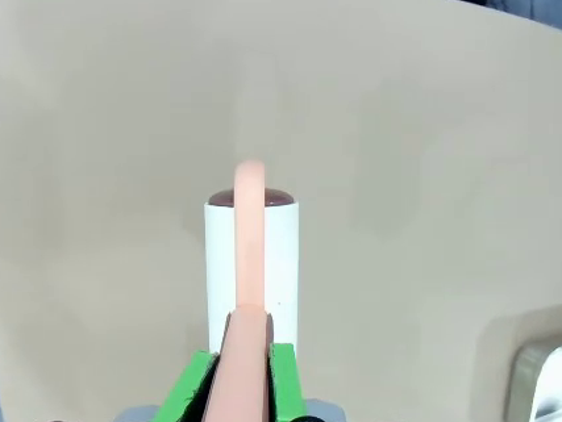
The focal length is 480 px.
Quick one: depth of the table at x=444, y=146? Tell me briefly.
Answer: Its depth is about 43.2 cm.
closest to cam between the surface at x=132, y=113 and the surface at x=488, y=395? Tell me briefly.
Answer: The surface at x=132, y=113, by the look of it.
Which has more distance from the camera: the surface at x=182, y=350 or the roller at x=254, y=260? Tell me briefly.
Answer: The more distant is the surface at x=182, y=350.
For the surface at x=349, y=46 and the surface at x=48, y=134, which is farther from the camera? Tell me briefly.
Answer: Farther: the surface at x=349, y=46
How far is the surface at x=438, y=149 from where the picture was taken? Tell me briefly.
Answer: It's about 43.1 cm away.
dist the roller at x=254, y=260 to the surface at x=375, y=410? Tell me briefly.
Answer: Somewhere around 32.6 cm.
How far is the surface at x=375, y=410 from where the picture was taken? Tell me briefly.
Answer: Depth: 42.7 cm.
